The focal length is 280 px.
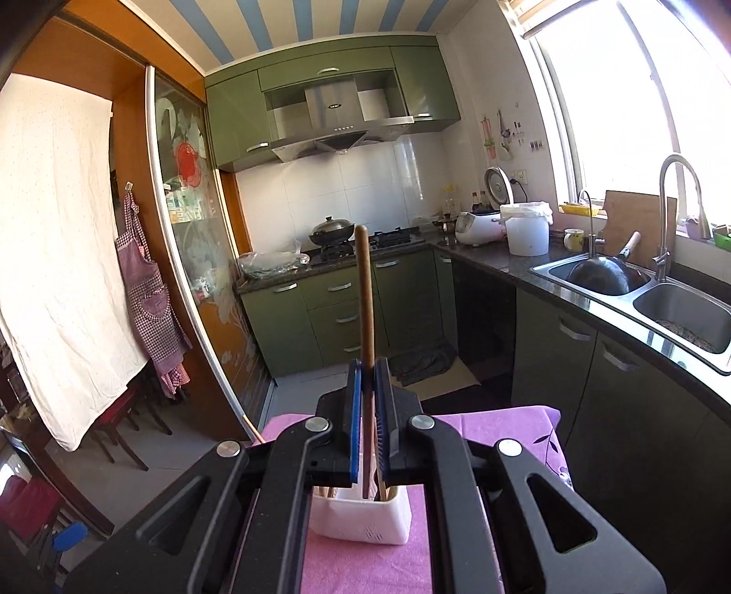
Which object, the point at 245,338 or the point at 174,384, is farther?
the point at 245,338

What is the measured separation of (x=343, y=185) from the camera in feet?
6.791

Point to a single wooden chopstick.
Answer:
(364, 292)

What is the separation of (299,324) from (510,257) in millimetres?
1326

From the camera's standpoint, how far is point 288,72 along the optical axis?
139.4cm

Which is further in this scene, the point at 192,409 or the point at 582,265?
the point at 192,409

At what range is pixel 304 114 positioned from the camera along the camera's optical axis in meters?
1.834

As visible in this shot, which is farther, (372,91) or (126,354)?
(372,91)

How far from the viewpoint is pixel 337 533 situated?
28.2 cm

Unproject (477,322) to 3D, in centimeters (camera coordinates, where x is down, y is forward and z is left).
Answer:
(10.7, 134.1, -57.5)

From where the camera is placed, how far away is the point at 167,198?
3.419 feet

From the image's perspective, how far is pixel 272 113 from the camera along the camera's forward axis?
5.794 ft

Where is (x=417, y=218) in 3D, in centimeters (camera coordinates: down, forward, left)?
(-67.5, 220.0, -44.5)

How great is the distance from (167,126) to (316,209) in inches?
51.45

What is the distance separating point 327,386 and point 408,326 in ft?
2.284

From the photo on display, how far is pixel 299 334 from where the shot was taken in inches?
72.62

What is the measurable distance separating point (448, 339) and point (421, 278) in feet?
1.586

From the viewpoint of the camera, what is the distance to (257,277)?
1774 mm
